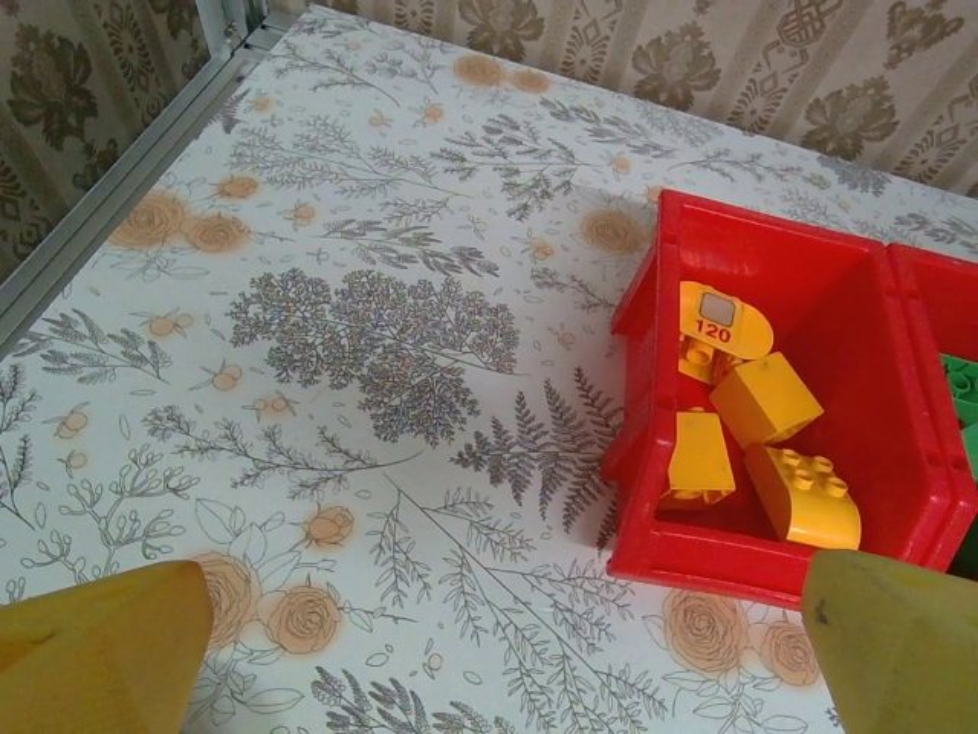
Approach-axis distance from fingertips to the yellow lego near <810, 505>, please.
about 13.7 cm
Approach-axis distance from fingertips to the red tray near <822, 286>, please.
about 23.9 cm
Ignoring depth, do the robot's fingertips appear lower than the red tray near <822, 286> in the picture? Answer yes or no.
yes
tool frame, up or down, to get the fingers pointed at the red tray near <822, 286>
down
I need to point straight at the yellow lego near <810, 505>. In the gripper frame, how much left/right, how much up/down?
right 13.6 cm / down 9.5 cm
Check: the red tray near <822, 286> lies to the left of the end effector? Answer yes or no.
no
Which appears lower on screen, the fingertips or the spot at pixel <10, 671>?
the spot at pixel <10, 671>
